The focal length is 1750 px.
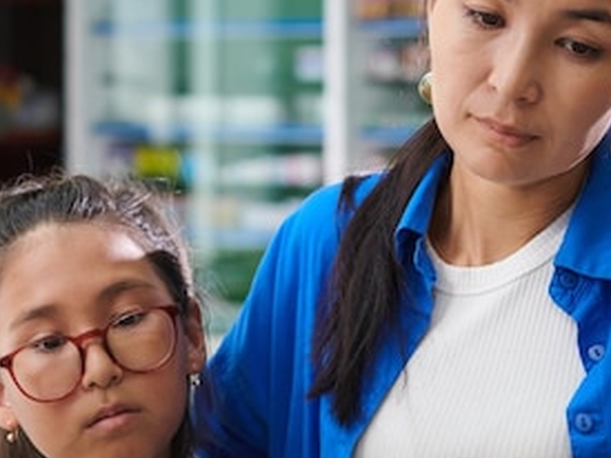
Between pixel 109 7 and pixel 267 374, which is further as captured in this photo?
pixel 109 7

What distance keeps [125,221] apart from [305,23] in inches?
190

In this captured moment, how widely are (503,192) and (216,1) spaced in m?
5.09

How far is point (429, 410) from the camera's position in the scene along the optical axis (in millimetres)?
1691

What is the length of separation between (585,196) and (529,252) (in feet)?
0.25

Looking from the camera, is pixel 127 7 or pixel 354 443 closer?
pixel 354 443

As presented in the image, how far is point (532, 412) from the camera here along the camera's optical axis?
5.42ft

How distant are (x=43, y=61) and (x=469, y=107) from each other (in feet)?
20.8

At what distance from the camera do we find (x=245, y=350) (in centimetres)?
185

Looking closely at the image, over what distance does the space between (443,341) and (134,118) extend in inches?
200

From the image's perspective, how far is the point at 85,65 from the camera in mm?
6484

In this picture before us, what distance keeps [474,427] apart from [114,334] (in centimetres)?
35

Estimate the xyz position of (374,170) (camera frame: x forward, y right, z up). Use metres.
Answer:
(1.92, 0.08, 0.06)

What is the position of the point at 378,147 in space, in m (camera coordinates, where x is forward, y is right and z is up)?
(6.15, 0.26, 0.28)

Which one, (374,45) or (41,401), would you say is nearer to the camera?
(41,401)

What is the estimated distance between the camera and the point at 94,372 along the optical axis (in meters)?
1.60

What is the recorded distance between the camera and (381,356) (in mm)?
1728

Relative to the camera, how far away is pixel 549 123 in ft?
5.26

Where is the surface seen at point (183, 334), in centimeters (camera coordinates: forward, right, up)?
(170, -12, -10)

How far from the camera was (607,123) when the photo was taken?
64.9 inches

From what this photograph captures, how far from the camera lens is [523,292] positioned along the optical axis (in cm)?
171
